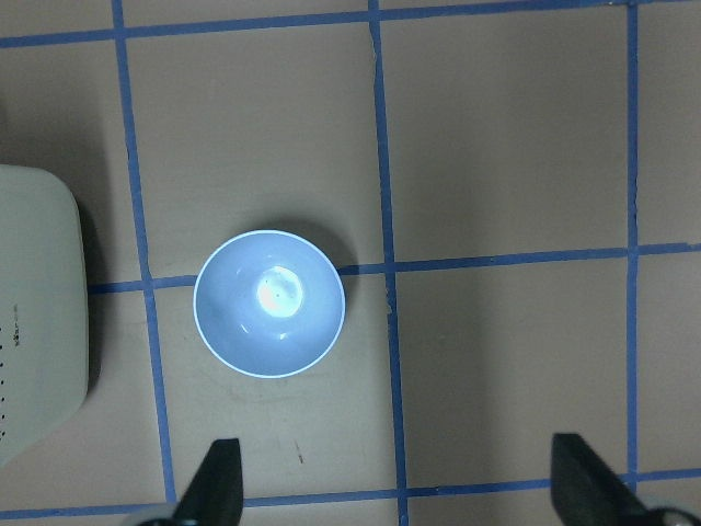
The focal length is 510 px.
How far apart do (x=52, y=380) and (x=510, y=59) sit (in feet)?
1.630

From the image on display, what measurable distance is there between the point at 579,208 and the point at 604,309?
0.345 ft

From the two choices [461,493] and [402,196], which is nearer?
[402,196]

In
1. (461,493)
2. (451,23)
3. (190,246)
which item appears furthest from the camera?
(461,493)

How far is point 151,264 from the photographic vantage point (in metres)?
0.504

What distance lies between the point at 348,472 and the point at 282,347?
0.156 meters

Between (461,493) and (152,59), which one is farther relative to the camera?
(461,493)

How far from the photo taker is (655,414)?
0.533m

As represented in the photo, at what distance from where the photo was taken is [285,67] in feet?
1.549

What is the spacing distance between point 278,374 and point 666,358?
39.2cm

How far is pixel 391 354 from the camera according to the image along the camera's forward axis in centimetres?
52.0

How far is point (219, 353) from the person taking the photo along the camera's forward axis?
47.6 centimetres

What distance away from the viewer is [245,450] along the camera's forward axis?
533mm

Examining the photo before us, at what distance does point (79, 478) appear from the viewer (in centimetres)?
54.1

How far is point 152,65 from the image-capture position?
0.470 m

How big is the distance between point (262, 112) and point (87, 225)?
202 millimetres

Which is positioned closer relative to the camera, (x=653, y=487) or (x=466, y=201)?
(x=466, y=201)

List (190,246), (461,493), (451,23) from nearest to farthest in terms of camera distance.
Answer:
1. (451,23)
2. (190,246)
3. (461,493)

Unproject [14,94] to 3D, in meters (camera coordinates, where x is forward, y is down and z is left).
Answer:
(0.473, -0.155, 0.320)

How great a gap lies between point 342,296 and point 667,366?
0.345 meters

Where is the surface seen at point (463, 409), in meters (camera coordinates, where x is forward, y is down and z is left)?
(0.529, 0.153, -0.108)

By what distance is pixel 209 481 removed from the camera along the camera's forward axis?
0.116 metres

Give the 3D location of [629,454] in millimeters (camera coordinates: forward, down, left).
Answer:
(540, 204, -285)
